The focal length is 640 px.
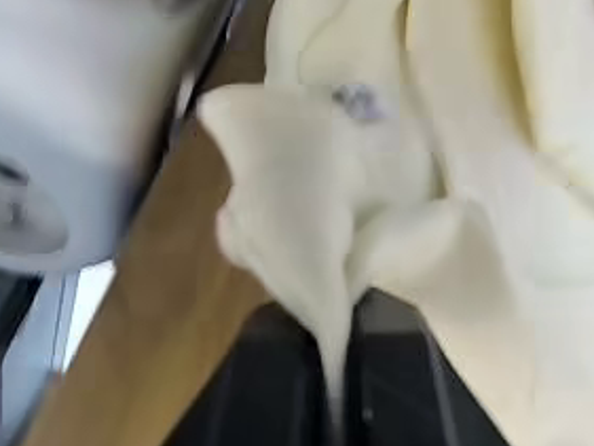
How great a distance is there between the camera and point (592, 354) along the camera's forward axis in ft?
0.620

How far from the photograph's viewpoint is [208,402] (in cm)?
6.7

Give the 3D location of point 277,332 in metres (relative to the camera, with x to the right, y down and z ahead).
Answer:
(-0.002, 0.013, 0.074)

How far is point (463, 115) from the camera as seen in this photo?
0.216m

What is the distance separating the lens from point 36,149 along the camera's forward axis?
0.562 ft

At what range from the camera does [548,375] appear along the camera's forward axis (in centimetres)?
17.8

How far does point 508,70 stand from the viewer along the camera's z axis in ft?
0.784

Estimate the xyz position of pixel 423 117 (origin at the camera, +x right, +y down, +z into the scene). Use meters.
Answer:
(0.040, -0.033, 0.203)

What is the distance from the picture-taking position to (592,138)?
0.773ft

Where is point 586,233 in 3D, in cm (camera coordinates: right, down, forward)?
(9.8, 0.4, 22.1)

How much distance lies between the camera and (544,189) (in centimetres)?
22.3

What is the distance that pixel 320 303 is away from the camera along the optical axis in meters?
0.077
